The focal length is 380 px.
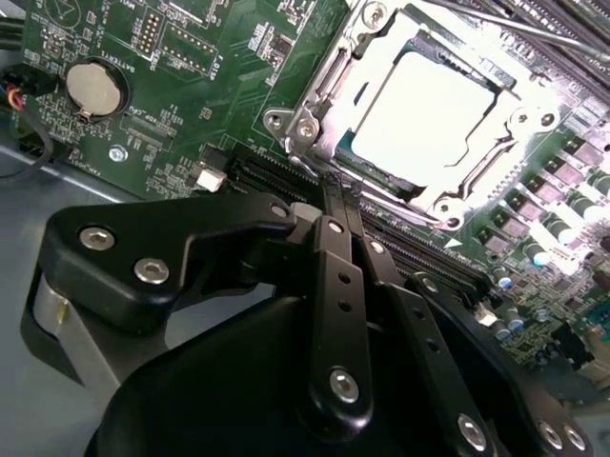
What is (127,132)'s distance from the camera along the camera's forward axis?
157 mm

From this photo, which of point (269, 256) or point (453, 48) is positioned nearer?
point (269, 256)

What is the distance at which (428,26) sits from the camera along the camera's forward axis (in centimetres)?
13.1

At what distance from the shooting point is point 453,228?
6.93 inches

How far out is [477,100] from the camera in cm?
13.9

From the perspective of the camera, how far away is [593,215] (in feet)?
0.535

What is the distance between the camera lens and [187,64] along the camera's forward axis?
0.469ft

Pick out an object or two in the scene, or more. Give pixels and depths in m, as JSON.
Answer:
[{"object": "cpu cover", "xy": [329, 90], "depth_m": 0.141}]

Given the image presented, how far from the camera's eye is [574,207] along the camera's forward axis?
16.8 centimetres

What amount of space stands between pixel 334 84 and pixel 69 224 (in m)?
0.103

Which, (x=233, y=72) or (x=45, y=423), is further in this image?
(x=45, y=423)

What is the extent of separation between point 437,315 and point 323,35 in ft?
0.340

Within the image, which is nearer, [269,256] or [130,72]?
[269,256]

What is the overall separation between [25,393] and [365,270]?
0.848ft

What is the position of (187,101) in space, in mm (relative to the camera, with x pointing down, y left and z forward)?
(-50, 46, 150)

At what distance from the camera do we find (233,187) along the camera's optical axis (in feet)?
0.525

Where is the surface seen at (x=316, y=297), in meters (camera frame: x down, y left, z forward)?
(0.015, -0.003, 0.082)

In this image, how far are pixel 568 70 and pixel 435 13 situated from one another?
56mm
